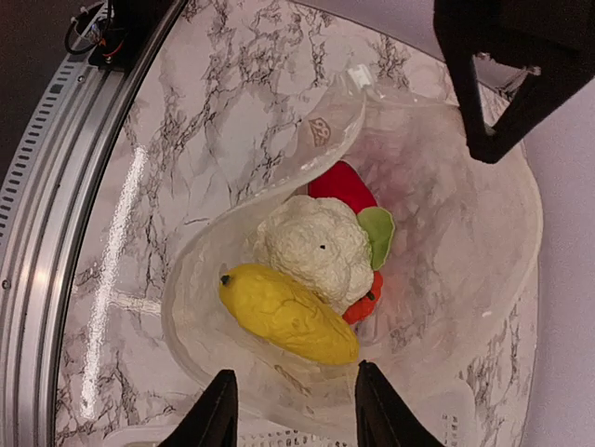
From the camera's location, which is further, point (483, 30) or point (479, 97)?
point (479, 97)

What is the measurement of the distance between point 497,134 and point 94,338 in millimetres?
375

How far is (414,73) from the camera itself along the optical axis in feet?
1.622

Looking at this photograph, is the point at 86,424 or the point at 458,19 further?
the point at 86,424

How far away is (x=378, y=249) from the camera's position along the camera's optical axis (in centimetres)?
24.3

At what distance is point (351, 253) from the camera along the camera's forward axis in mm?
241

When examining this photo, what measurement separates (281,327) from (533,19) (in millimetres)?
202

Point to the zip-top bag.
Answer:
(465, 214)

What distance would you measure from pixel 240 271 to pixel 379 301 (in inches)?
8.97

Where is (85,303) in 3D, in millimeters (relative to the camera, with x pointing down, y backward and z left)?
(86, -282, 215)

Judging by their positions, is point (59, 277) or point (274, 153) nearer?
point (59, 277)

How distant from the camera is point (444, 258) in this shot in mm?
409

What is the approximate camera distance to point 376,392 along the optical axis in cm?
7.6

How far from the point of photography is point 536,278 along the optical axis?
0.460 meters

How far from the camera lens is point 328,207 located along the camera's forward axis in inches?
10.01

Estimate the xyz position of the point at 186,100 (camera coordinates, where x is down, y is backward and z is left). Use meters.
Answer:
(-0.152, -0.370, 0.131)

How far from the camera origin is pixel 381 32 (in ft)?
1.661

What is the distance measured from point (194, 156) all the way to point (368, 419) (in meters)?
0.331
